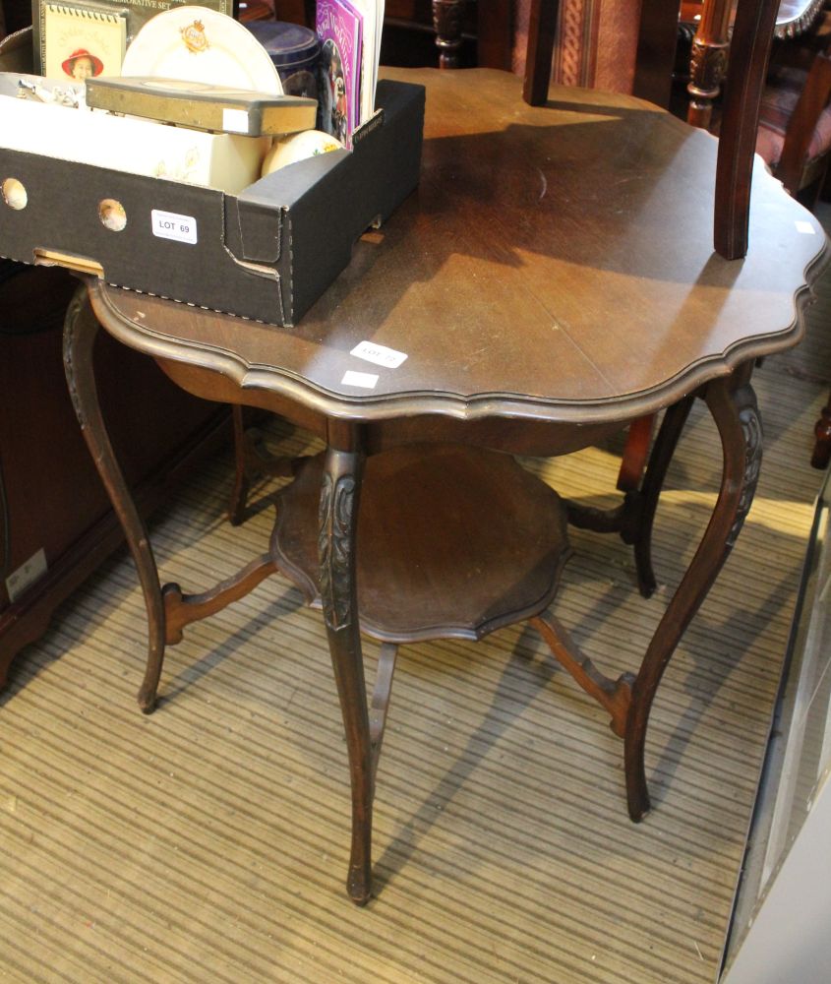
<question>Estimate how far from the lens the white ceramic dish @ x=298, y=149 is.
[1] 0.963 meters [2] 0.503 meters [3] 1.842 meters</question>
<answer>[3]</answer>
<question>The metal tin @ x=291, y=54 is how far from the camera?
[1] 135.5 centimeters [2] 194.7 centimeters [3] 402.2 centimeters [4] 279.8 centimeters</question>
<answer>[2]</answer>
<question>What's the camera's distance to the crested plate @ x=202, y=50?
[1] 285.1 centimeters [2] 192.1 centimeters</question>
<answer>[2]</answer>
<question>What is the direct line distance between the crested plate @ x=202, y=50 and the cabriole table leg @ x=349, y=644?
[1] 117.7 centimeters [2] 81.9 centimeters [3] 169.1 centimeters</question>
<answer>[2]</answer>
